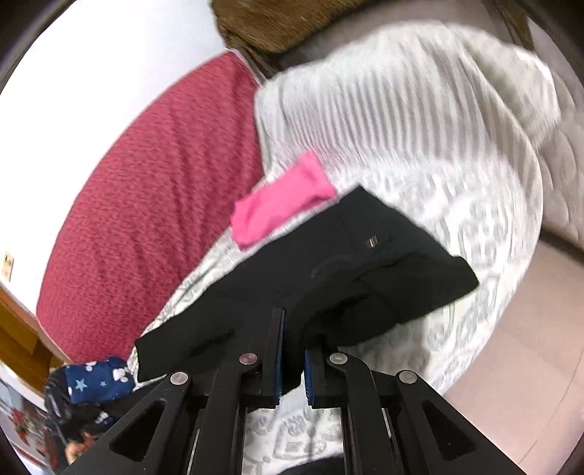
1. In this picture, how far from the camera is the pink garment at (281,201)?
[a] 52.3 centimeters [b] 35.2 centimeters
[a] 52.3 centimeters
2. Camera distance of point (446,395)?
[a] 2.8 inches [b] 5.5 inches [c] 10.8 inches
[b] 5.5 inches
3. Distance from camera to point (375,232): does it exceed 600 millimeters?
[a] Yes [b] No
[b] No
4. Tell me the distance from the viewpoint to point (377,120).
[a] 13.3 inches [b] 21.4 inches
[a] 13.3 inches
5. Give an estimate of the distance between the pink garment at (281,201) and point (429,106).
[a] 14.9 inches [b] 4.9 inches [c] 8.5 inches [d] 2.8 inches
[a] 14.9 inches
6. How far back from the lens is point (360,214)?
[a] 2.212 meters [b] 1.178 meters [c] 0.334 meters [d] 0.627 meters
[c] 0.334 meters
